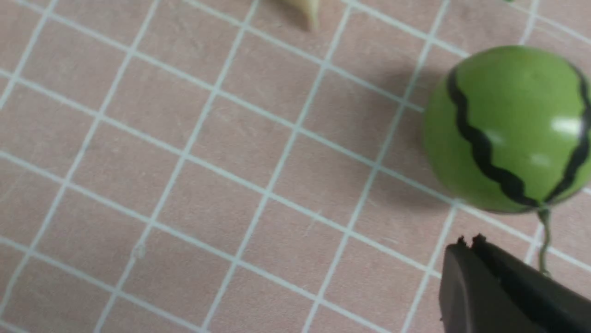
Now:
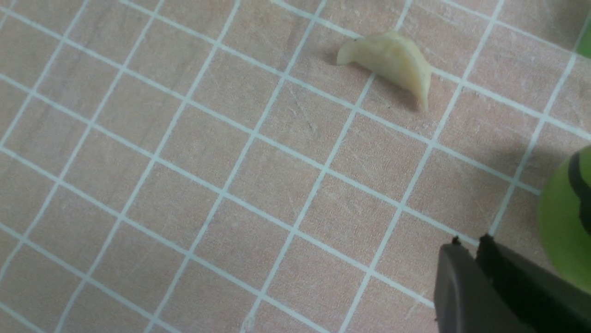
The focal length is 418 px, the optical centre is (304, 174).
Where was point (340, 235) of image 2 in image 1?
[235, 158]
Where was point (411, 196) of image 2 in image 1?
[306, 117]
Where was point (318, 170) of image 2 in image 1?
[208, 91]
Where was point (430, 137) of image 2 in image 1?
[322, 57]
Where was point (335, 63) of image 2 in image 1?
out of view
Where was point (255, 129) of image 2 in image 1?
[132, 46]
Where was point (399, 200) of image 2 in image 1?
[294, 121]
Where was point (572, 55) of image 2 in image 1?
out of view
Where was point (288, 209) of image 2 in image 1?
[177, 132]
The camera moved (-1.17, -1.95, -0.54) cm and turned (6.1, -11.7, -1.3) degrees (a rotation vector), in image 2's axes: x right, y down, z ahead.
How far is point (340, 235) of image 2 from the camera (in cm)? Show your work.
Match in image 1: (235, 158)
Lens distortion: small
Corrected for the turn = (235, 158) rotated by (-6.1, 11.7, 1.3) degrees = (321, 202)
Parallax in y = 202 - 235 = -33 px
Pixels from centre = 202 - 174 = 28 px
Depth = (focal length × move down - pixels from centre × move ahead) / parallax = (418 × (-1.95) - 28 × (-0.54)) / (-33) = (-815.1 - (-15.12)) / (-33) = -799.98 / (-33) = 24.2 cm
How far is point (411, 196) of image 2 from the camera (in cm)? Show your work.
Match in image 1: (306, 117)
Lens distortion: small
Corrected for the turn = (306, 117) rotated by (-6.1, 11.7, 1.3) degrees = (393, 162)
Parallax in y = 162 - 196 = -34 px
Pixels from centre = 162 - 174 = -12 px
Depth = (focal length × move down - pixels from centre × move ahead) / parallax = (418 × (-1.95) - (-12) × (-0.54)) / (-34) = (-815.1 - 6.48) / (-34) = -821.58 / (-34) = 24.2 cm
